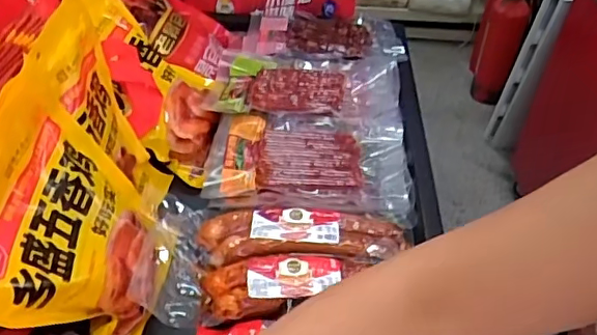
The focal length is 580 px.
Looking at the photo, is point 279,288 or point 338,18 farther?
point 338,18

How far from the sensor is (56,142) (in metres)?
0.588

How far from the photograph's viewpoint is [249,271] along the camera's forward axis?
67.4 cm

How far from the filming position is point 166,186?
822 millimetres

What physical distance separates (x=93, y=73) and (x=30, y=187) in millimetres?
167

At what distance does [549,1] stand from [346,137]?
1.035 m

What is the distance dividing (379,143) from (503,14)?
143.5 cm

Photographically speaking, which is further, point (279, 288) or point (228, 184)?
point (228, 184)

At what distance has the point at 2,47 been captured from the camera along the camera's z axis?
1.978 ft

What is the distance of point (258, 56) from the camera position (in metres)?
0.934

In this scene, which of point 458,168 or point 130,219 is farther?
point 458,168

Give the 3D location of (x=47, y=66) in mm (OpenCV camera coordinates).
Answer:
(-246, -98, 576)

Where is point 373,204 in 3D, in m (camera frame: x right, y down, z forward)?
(0.099, 0.049, 0.765)

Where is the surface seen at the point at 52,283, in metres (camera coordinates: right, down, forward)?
(-0.221, 0.104, 0.530)

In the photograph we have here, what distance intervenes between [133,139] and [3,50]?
0.704ft

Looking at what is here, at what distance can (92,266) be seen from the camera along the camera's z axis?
1.907ft

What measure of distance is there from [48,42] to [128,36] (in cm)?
28.1

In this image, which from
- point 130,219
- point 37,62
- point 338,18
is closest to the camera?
point 37,62

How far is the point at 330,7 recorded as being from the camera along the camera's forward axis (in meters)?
1.028

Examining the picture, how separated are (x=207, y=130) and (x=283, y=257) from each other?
237 mm

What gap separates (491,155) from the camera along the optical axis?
1982 millimetres

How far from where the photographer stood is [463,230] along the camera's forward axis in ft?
1.128

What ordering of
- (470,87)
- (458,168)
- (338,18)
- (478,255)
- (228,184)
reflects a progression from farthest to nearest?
(470,87) > (458,168) > (338,18) > (228,184) > (478,255)
